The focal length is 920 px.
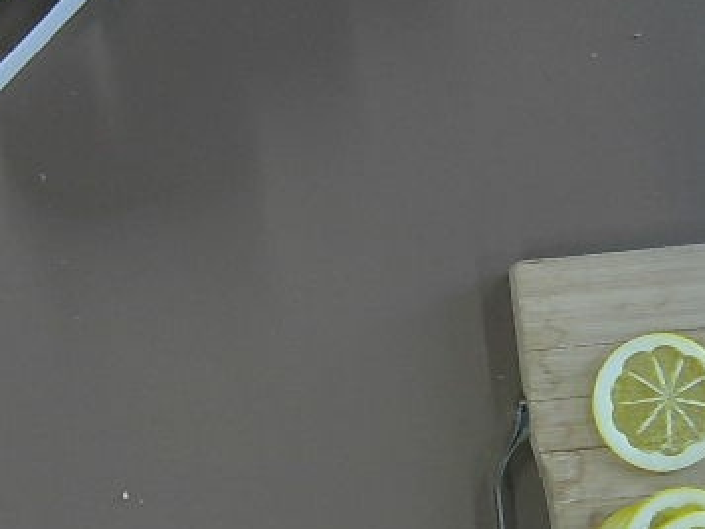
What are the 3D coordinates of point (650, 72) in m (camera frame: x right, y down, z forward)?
(0.140, -0.090, 0.439)

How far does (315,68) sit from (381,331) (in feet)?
0.42

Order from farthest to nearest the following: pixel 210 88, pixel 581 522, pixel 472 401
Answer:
pixel 210 88
pixel 472 401
pixel 581 522

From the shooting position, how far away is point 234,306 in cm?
42.7

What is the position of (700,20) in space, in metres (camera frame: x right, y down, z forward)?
(0.164, -0.115, 0.442)

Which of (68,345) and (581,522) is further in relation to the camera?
(68,345)

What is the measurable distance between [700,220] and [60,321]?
0.985ft

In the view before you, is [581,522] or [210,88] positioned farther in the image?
[210,88]

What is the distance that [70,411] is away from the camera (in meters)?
0.42

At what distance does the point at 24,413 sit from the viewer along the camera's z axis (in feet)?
1.38

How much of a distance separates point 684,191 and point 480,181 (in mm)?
94

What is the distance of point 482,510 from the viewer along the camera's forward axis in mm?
408

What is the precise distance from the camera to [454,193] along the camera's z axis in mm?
432

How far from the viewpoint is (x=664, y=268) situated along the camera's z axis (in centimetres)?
40.9

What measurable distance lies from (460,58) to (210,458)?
221 mm

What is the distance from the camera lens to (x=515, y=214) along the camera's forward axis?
1.411ft

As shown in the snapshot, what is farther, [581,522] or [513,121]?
[513,121]

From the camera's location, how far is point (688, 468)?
39.1cm

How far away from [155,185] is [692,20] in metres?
0.27

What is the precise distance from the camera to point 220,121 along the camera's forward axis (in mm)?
441

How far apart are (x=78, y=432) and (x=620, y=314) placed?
0.25m

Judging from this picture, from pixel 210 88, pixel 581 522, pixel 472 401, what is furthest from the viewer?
pixel 210 88

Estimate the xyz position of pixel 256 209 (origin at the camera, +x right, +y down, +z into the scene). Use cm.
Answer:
(-4.5, -2.6, 43.4)
